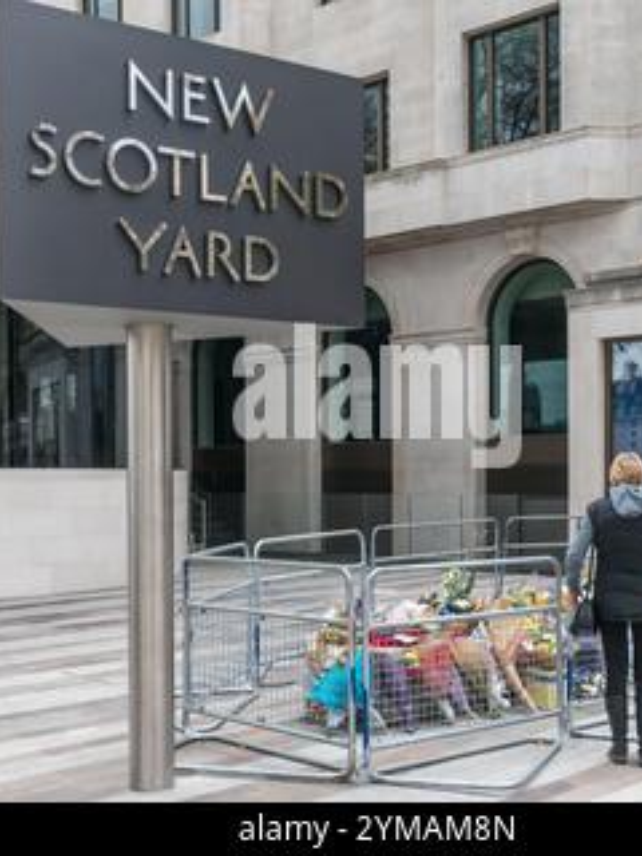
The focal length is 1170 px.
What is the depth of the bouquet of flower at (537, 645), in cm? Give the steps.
Edge pixels: (536, 615), (536, 666)
Real span: about 35.4 cm
Span in pixels = 666 - 615 = 51 px
Depth = focal length * real span / span in pixels = 1170 * 35.4 / 51 = 812.1 cm
